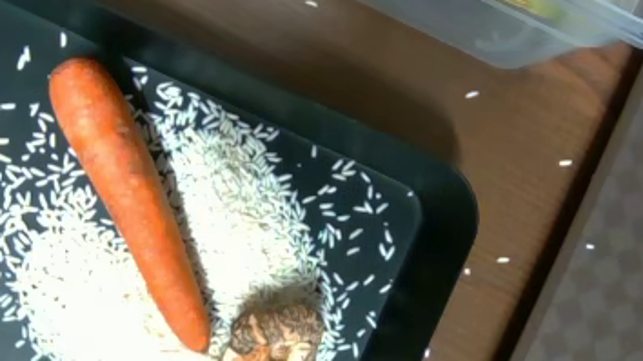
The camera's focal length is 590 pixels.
narrower than 0.01 m, the carrot?
Answer:
No.
Range to the carrot in m? Roughly is fine.
Answer:
0.24
Measure the carrot for me, longest side. Report lengths in m. Roughly is fine.
Answer:
0.13
